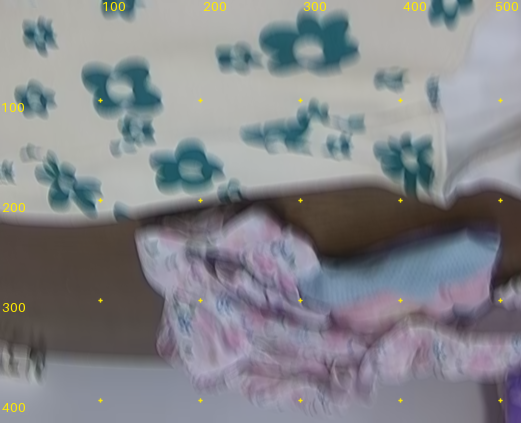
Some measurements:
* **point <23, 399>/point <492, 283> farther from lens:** Point <23, 399>
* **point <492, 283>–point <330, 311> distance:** 0.128 meters
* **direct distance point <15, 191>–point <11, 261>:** 0.125 meters
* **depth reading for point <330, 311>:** 0.383 meters
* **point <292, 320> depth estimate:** 0.370 meters
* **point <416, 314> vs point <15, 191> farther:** Point <416, 314>
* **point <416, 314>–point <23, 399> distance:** 0.458 meters
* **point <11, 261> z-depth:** 0.358 meters
